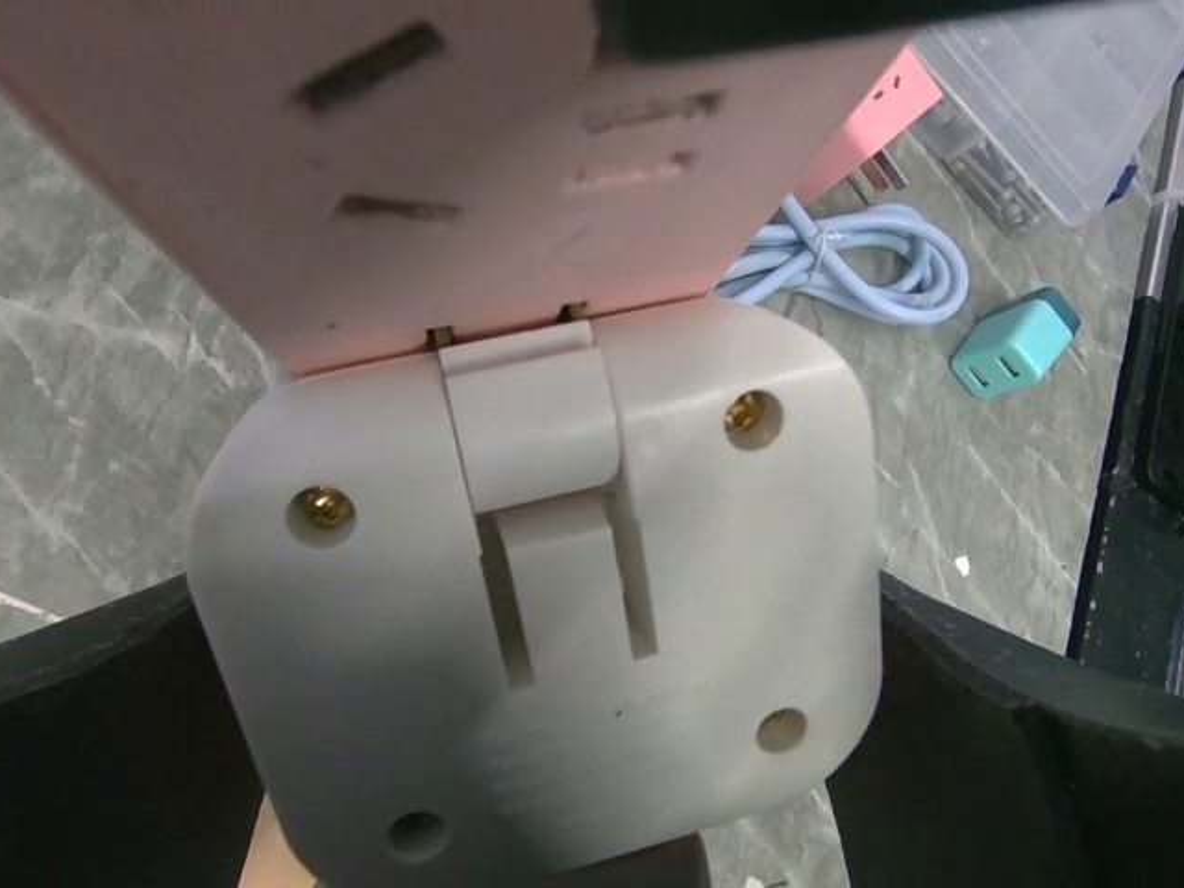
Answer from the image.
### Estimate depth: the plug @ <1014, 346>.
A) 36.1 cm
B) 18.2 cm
A

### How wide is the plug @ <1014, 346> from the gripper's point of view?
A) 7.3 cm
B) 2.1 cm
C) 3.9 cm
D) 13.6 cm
C

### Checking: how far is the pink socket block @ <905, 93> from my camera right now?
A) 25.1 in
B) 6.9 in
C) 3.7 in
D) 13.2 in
D

